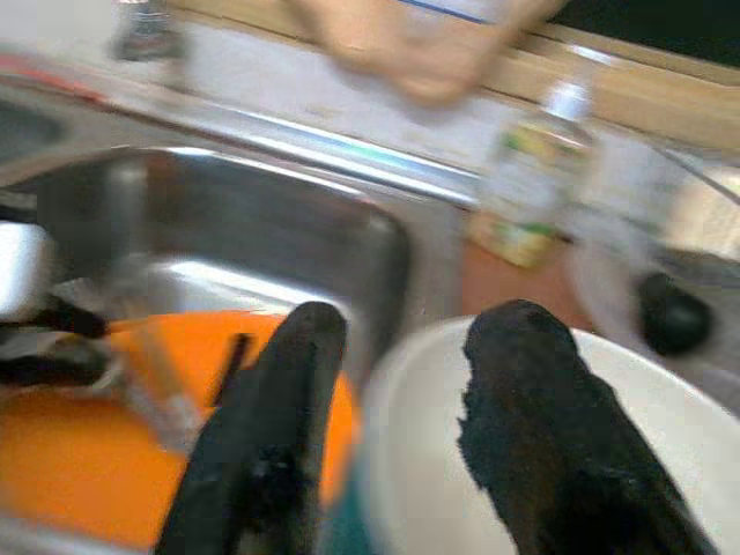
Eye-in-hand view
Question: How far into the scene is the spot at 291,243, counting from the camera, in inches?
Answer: 20.6in.

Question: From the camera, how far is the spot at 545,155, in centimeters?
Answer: 38.8cm.

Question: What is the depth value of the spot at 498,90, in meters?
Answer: 0.501m.

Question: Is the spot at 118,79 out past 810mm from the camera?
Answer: No.

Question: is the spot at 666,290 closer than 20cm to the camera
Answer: No.

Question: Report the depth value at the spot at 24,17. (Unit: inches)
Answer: 22.9in.

